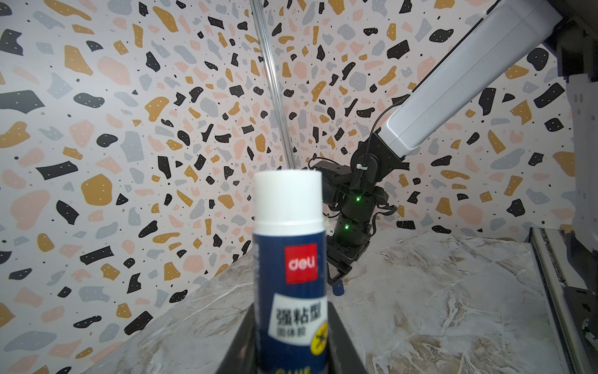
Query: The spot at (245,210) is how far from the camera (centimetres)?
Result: 77.2
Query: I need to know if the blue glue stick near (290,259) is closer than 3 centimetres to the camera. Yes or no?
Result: no
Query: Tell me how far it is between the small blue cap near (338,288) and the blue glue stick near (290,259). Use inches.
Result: 17.8
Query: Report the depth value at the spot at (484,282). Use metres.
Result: 0.418
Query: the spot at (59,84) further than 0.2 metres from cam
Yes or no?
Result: yes
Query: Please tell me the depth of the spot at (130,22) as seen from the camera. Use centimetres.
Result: 51.5
